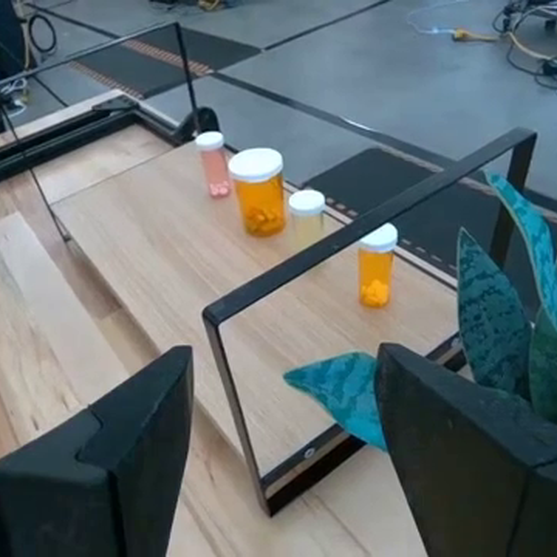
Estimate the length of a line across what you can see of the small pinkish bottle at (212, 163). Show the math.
Real span ≈ 6.5 cm
Edge pixels: (208, 132), (217, 197)
Apparent span = sqrt((217 - 208)^2 + (197 - 132)^2) = 66 px
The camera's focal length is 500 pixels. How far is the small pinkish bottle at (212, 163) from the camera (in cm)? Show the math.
Distance from the camera = focal length * real span / apparent span = 500 * 6.5 / 66 = 49.2 cm
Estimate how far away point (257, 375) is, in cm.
33.9
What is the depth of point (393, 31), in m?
3.497
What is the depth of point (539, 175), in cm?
197.6
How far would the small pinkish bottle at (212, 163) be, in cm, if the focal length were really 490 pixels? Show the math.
Distance from the camera = focal length * real span / apparent span = 490 * 6.5 / 66 = 48.3 cm
